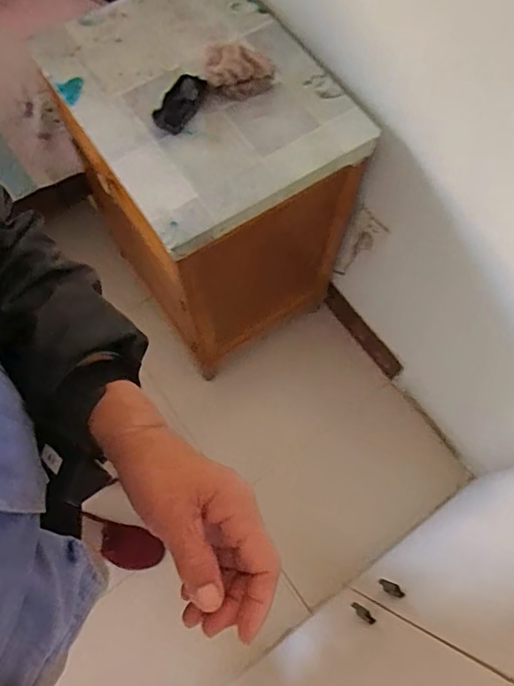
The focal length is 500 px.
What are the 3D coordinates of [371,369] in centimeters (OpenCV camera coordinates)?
(32.7, 7.5, 143.3)

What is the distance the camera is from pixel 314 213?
1.021 m

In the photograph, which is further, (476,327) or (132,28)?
(476,327)

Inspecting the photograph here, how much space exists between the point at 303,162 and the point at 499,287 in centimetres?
55.8

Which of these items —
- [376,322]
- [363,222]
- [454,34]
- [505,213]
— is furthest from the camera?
[376,322]

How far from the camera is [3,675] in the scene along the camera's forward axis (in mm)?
362

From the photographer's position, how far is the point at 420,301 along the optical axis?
124.4cm

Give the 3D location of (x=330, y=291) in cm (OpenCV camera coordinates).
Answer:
(20.7, -14.5, 140.5)

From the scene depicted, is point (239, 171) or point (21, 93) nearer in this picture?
point (239, 171)

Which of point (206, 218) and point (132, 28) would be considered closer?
point (206, 218)

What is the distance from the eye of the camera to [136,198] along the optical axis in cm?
78.8

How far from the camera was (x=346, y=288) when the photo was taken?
1361 mm

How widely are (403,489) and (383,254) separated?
66.7cm

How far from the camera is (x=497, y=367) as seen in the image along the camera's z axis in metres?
1.197

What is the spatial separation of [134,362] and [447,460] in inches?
46.74

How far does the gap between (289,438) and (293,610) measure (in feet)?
1.634

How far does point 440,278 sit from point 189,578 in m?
1.035

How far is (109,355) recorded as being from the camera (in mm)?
356

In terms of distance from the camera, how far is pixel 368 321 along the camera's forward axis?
1377 millimetres

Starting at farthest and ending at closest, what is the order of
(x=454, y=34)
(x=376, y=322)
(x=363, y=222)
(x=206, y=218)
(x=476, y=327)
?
(x=376, y=322) > (x=476, y=327) > (x=363, y=222) > (x=206, y=218) > (x=454, y=34)

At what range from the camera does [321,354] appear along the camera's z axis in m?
1.517

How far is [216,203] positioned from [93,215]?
2.229ft

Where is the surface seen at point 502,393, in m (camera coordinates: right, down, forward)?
(0.593, 0.123, 1.216)
